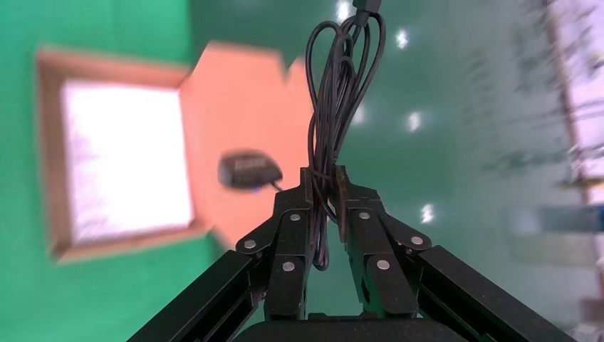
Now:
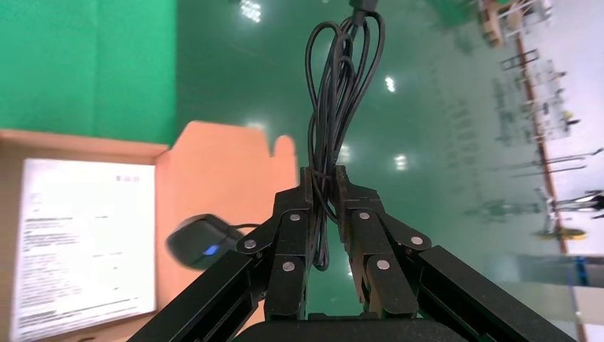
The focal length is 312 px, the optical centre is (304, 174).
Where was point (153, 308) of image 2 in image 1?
[188, 223]
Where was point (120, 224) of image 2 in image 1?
[153, 146]
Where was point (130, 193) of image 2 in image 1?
[159, 118]
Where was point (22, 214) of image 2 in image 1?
[68, 133]
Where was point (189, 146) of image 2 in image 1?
[208, 69]
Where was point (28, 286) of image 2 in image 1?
[83, 195]
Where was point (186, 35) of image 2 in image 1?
out of view
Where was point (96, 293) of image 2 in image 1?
[141, 206]
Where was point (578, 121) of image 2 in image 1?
out of view
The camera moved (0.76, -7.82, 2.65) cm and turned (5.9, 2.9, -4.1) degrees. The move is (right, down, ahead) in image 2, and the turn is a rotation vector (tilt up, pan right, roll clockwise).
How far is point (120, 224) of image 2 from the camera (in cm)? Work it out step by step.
Same point in image 1: (153, 146)
Lens distortion: small
Corrected for the turn = (153, 146) rotated by (-5.9, -2.9, 4.1) degrees = (135, 166)
Disparity in y = 166 - 224 = -58 px
Pixels from centre = 166 - 174 = -8 px
Depth = (focal length × move down - pixels from centre × move ahead) / disparity = (312 × (-7.82) - (-8) × 2.65) / (-58) = (-2439.84 - (-21.2)) / (-58) = -2418.64 / (-58) = 41.7 cm
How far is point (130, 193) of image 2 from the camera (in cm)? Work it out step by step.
Same point in image 1: (159, 118)
Lens distortion: small
Corrected for the turn = (159, 118) rotated by (-5.9, -2.9, 4.1) degrees = (145, 139)
Disparity in y = 139 - 193 = -54 px
Pixels from centre = 139 - 174 = -35 px
Depth = (focal length × move down - pixels from centre × move ahead) / disparity = (312 × (-7.82) - (-35) × 2.65) / (-54) = (-2439.84 - (-92.75)) / (-54) = -2347.09 / (-54) = 43.5 cm
